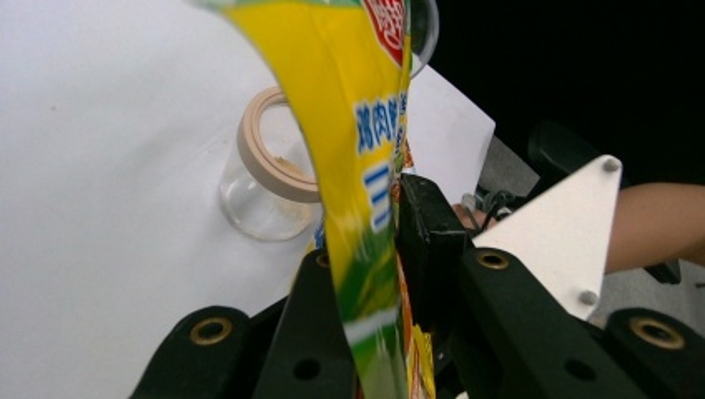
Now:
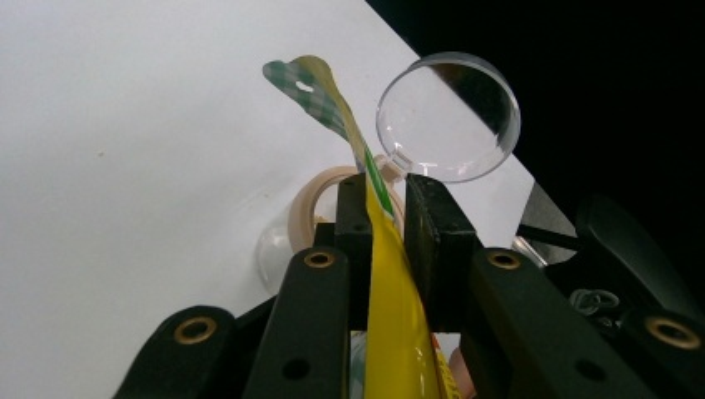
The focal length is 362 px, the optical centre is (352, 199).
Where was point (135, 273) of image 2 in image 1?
[98, 214]
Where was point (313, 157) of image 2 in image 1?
hidden
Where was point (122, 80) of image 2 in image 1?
[66, 43]
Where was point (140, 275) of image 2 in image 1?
[104, 215]
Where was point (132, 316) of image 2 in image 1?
[99, 252]
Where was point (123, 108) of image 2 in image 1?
[71, 68]
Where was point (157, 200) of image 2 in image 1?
[114, 148]
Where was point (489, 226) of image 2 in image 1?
[449, 163]
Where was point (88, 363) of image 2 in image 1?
[60, 294]
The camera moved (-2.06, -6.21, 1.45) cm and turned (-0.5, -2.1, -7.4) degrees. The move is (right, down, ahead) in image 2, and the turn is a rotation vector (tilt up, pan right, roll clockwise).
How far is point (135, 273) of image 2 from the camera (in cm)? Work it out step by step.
Match in image 1: (98, 214)
Lens distortion: small
With the camera's turn undone = (98, 214) rotated by (0.5, 2.1, 7.4) degrees = (118, 179)
Parallax in y = 179 - 273 = -94 px
Pixels from centre = 179 - 199 = -20 px
Depth = (focal length · move down - pixels from centre · move ahead) / parallax = (362 · (-6.21) - (-20) · 1.45) / (-94) = (-2248.02 - (-29)) / (-94) = -2219.02 / (-94) = 23.6 cm
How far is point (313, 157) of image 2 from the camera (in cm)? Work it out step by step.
Match in image 1: hidden, so can't triangulate
Depth by eye ≈ 33.1 cm
